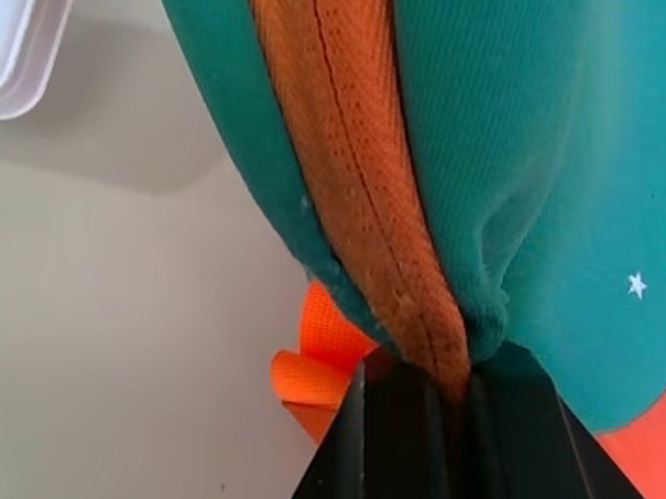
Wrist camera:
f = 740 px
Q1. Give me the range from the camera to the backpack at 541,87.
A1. 69 mm.

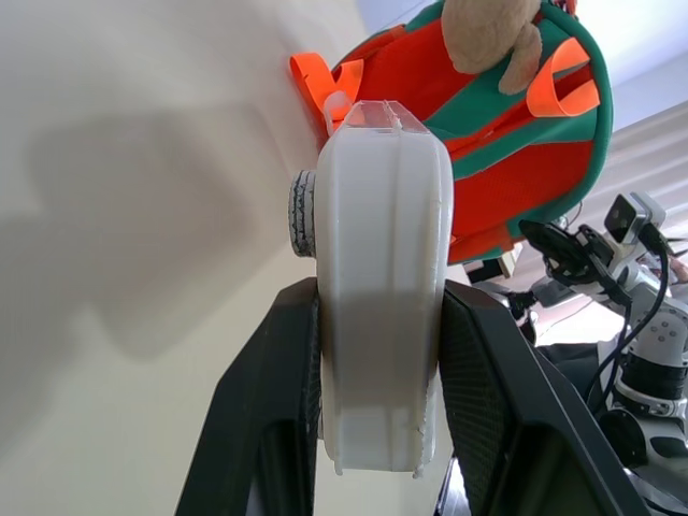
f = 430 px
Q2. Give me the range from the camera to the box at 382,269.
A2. 82 mm.

